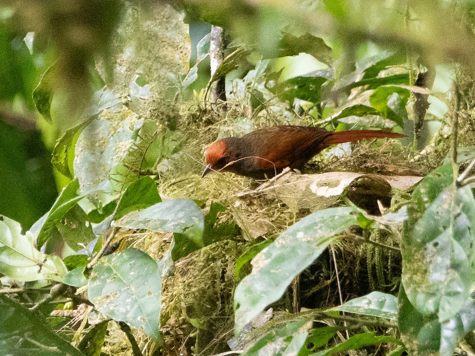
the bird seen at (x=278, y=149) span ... 206 millimetres.
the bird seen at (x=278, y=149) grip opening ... 46 millimetres.
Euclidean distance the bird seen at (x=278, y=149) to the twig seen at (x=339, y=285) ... 181 millimetres.
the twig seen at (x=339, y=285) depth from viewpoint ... 519 millimetres.
